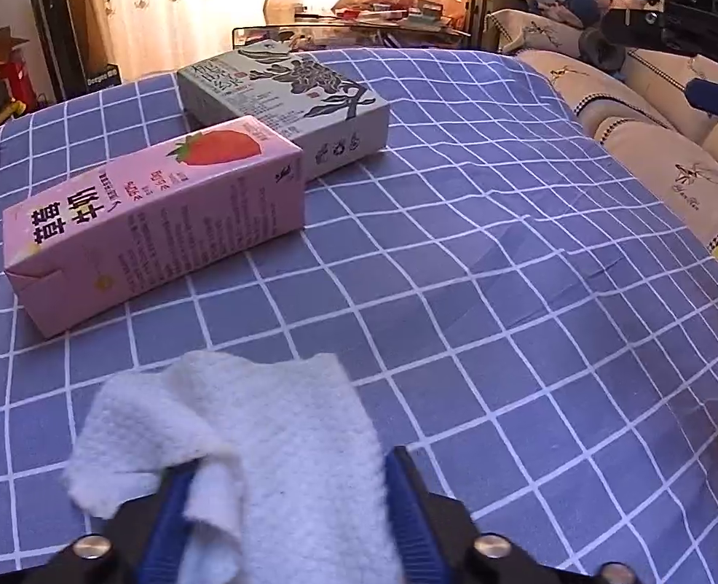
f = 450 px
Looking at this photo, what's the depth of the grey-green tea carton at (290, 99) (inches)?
8.8 in
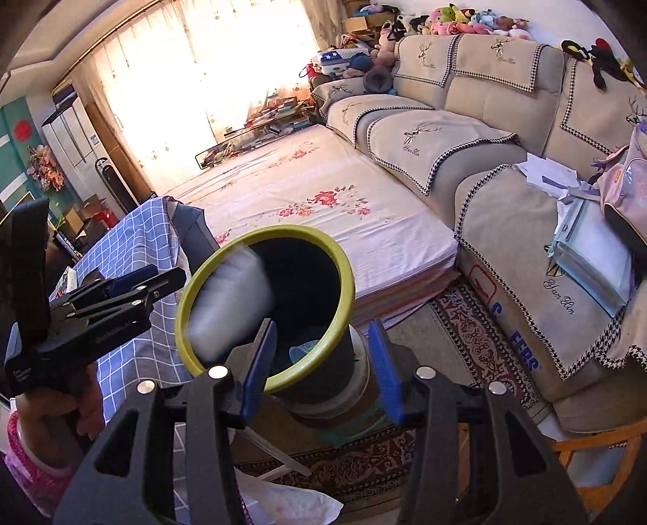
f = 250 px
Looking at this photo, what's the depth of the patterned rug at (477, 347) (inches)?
29.5 in
